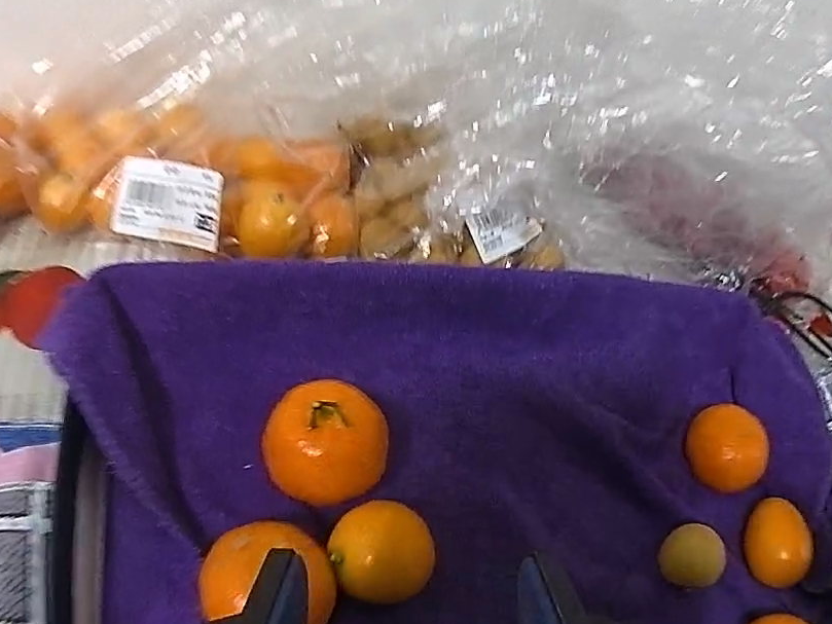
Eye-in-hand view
Q: closest to cam between the purple towel seen at (528, 352) and the orange seen at (324, 442)?
[1] the orange [2] the purple towel
A: 1
Q: How far should the jaws open to grab the orange seen at (324, 442)?
[1] 11.8 centimeters [2] 19.4 centimeters [3] 7.1 centimeters [4] 4.3 centimeters
A: 4
